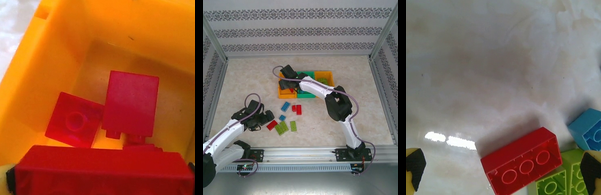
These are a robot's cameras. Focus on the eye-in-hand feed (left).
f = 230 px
The along-axis distance from the fingertips to the orange bin located at (57, 40) works out to 55 millimeters.
In the gripper frame, the vertical correction needed to align with the orange bin located at (57, 40) is 42 millimeters up.
To be in line with the orange bin located at (57, 40), the fingertips should slide 26 millimeters to the left.
